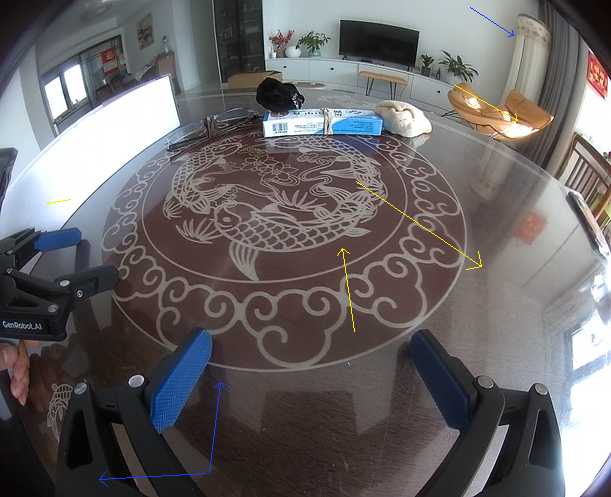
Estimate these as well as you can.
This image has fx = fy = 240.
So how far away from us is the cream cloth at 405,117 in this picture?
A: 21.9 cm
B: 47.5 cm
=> A
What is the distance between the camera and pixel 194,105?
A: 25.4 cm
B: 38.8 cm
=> B
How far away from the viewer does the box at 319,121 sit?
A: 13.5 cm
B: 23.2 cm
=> B
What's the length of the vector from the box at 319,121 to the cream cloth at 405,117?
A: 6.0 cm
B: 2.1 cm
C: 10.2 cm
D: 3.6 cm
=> C
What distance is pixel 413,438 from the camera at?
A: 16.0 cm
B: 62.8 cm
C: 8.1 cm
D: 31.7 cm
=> C
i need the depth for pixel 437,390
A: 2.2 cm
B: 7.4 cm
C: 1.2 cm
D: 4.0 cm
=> B
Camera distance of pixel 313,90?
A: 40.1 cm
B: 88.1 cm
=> A
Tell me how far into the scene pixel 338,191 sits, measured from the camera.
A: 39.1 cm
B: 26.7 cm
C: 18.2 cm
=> C
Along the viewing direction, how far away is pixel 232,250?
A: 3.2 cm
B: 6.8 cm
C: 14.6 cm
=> C
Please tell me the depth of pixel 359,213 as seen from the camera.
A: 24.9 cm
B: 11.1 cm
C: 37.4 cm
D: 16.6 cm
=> D
